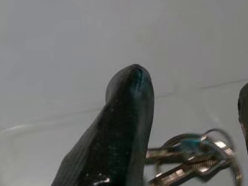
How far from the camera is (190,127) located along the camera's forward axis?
0.515 ft

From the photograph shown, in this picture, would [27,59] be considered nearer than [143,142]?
No

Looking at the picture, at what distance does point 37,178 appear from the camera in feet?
0.418

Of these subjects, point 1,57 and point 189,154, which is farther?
point 1,57

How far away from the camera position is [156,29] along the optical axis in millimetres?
218

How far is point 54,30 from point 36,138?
0.082 meters

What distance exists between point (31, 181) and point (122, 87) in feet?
0.210

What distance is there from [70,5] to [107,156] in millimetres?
176

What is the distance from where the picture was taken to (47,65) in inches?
6.82

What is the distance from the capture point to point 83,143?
6.9 cm

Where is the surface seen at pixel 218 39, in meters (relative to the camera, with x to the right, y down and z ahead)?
(0.073, -0.041, 0.222)

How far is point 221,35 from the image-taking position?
22.8cm

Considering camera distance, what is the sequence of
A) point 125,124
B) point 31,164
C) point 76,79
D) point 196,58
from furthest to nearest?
point 196,58, point 76,79, point 31,164, point 125,124

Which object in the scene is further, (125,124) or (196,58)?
(196,58)

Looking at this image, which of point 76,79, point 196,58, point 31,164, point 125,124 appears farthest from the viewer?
point 196,58

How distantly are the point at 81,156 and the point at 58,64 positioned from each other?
11.7 centimetres

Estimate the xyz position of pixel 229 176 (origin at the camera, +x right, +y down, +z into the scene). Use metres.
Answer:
(0.051, 0.041, 0.141)

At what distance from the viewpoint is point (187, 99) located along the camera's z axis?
173mm

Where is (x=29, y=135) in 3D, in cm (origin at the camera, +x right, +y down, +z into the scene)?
(-4.2, 1.9, 14.1)

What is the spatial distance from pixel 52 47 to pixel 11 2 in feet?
0.179

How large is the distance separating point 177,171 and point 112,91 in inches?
2.67

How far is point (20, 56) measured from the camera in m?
0.175

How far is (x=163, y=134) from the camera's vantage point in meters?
0.151
